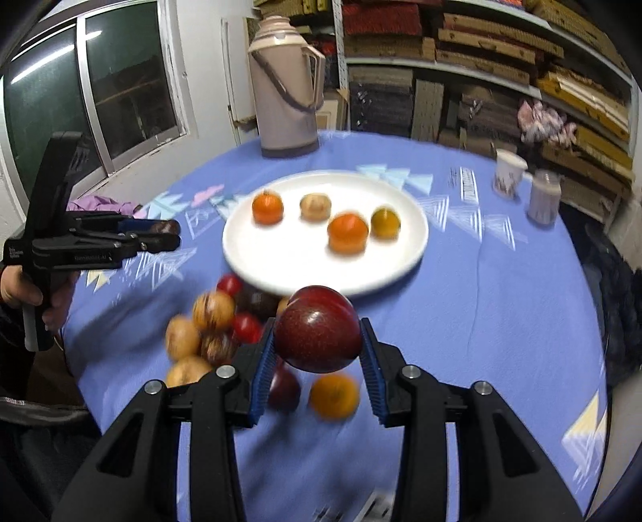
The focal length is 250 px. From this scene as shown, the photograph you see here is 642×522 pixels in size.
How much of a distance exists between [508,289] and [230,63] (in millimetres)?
1805

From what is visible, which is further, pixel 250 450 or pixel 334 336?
pixel 250 450

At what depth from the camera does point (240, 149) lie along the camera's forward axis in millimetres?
656

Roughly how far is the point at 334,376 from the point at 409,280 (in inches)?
5.79

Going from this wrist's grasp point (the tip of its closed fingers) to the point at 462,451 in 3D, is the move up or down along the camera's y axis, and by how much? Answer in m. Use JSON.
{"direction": "down", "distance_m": 0.023}

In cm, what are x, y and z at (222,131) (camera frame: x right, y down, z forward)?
(-62.8, -88.3, 138.8)

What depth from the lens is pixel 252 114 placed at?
1.505m

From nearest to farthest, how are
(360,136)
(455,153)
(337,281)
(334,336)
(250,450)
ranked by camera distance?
(334,336) → (250,450) → (337,281) → (455,153) → (360,136)

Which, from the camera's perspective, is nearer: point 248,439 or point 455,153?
point 248,439

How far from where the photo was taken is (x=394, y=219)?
28.2cm

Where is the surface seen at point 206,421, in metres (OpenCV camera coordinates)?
(-0.030, 0.042, 0.052)

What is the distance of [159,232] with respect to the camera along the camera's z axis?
0.618 ft

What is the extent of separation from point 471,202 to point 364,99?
1223 mm

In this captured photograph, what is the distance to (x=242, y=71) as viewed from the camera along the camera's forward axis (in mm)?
1241

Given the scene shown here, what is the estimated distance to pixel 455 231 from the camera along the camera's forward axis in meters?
0.315

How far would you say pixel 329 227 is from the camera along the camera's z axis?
0.913ft

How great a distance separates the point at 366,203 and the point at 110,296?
0.421 m

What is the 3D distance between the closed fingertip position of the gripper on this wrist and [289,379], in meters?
0.062

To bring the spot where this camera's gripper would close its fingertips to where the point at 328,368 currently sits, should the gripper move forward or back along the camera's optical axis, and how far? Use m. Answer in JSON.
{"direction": "back", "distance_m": 0.031}

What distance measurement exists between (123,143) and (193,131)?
1.518ft

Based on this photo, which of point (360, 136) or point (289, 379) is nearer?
point (289, 379)

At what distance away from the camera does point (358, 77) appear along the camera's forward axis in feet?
3.747

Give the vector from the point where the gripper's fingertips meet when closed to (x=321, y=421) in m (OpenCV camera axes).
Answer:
(0.002, 0.084, 0.033)

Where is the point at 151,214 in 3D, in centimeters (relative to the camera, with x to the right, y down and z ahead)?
(-35.2, -10.6, 43.0)

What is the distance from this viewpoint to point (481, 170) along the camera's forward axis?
47.6 cm

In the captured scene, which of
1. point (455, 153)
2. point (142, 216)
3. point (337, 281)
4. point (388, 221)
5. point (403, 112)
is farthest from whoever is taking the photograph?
point (403, 112)

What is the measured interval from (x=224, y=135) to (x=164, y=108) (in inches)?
18.48
